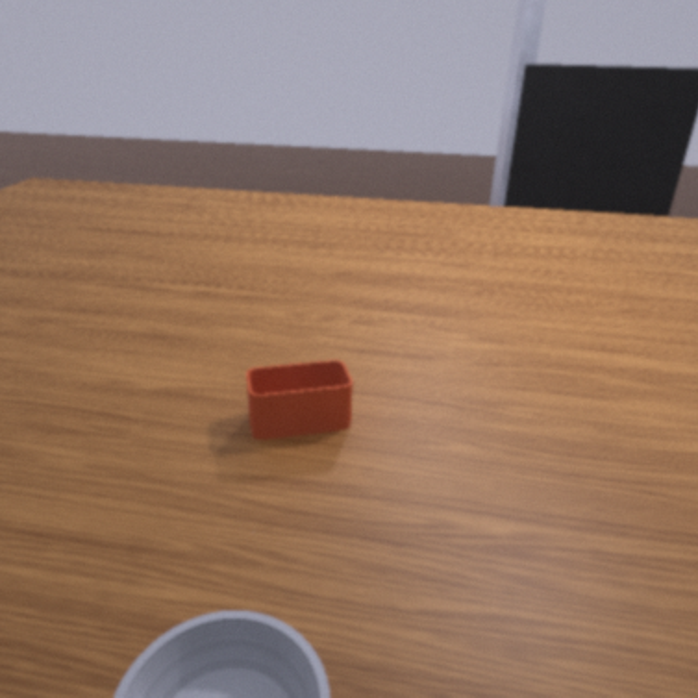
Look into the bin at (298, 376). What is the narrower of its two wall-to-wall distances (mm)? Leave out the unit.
31
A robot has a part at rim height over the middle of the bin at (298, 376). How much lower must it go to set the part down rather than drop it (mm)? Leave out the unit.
32
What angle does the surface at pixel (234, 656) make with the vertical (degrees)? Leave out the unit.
24
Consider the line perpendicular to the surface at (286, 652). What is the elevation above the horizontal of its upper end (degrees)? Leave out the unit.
20
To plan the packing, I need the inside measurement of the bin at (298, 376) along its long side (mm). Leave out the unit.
63
